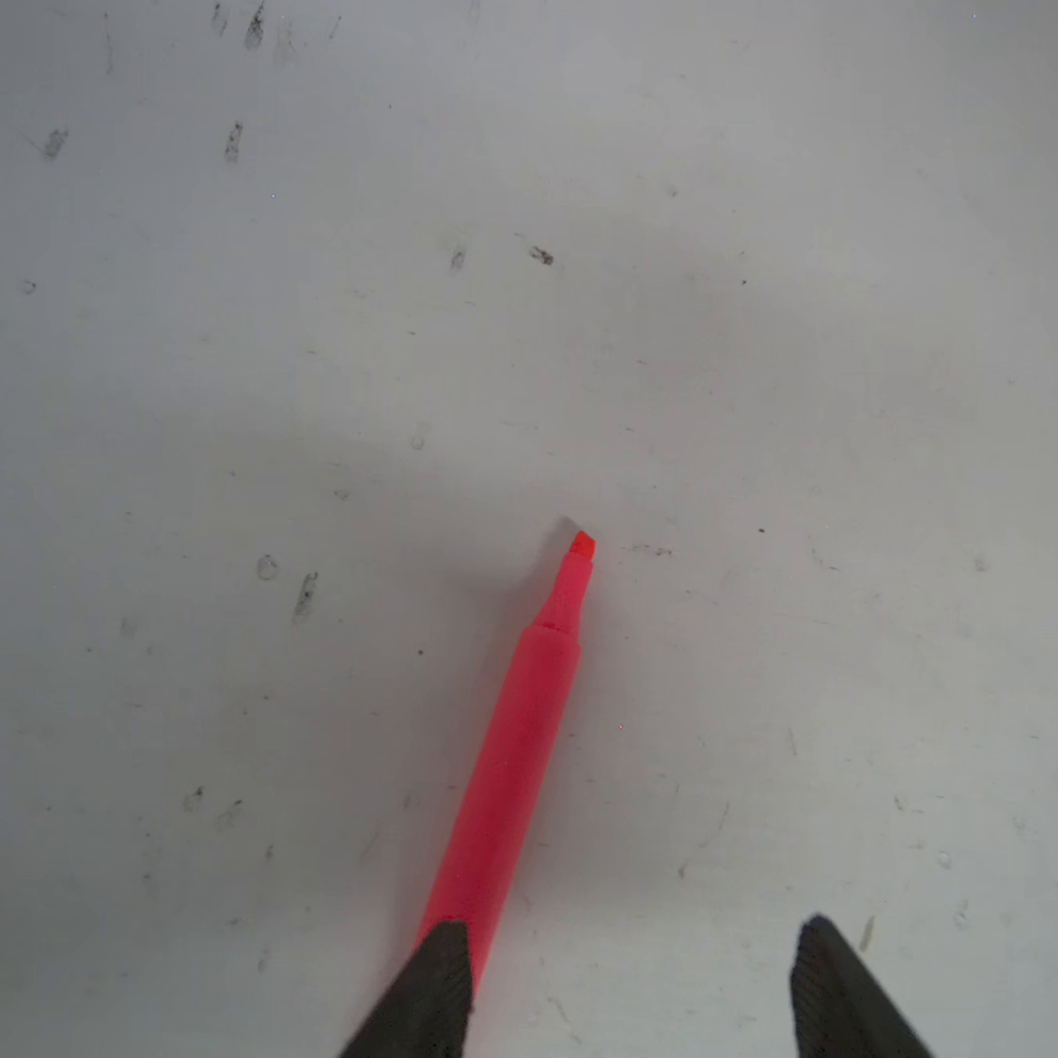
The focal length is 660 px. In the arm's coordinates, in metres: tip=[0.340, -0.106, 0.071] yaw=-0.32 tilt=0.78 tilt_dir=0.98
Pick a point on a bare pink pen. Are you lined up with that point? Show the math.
Bare pink pen: at (506, 773)
Where the gripper would land if lowered vertically: (553, 884)
Error right in the image ~ -0.013 m
Error up in the image ~ 0.023 m
Image right, in the arm's axes = (cos(yaw), sin(yaw)) = (cos(-0.32), sin(-0.32)) = (0.949, -0.315)
Image up, in the arm's axes = (-sin(yaw), cos(yaw)) = (0.315, 0.949)
Move = error right * image right + error up * image up = -0.013 * (0.949, -0.315) + 0.023 * (0.315, 0.949) = (-0.005, 0.026) m
Target = tip + move = (0.340, -0.106) + (-0.005, 0.026) = (0.335, -0.080) m
Distance to move = sqrt((-0.005)**2 + 0.026**2) = 0.026 m
Lined up (within 0.02 m)? 0.026 >= 0.02, so no
